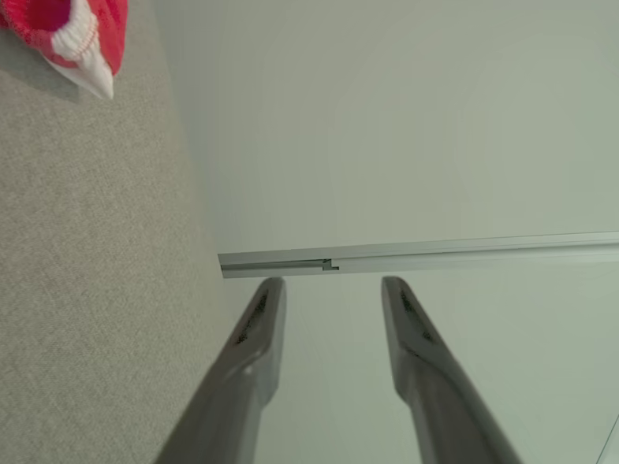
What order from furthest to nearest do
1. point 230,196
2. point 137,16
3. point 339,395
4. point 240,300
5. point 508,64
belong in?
point 339,395
point 240,300
point 230,196
point 508,64
point 137,16

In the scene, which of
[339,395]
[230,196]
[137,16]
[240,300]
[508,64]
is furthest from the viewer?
[339,395]

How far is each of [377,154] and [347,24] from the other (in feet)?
0.675

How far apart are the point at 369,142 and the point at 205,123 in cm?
27.7

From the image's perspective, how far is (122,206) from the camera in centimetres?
25.4

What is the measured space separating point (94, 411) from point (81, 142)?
0.143 metres

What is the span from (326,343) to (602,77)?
0.739m

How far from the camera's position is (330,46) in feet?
2.007

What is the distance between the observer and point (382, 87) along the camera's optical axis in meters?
0.634

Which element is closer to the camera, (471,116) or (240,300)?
(471,116)

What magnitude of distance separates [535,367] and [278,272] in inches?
27.43

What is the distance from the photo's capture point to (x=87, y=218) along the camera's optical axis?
21.8 cm

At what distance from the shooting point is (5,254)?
0.164 metres

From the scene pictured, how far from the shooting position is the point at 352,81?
2.077 feet

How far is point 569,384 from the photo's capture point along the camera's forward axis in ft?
3.076

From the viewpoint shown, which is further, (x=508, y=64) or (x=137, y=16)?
(x=508, y=64)

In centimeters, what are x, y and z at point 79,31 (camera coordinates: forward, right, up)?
(15.7, -8.7, 7.6)

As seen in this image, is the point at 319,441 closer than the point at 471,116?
No

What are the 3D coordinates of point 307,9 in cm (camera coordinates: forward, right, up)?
(59.0, -0.2, 32.6)

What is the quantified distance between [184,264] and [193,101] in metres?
0.403

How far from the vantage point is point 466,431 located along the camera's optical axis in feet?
0.209

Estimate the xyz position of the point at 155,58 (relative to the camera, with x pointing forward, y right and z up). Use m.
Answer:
(0.347, -0.130, 0.147)

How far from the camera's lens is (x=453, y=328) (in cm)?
86.0
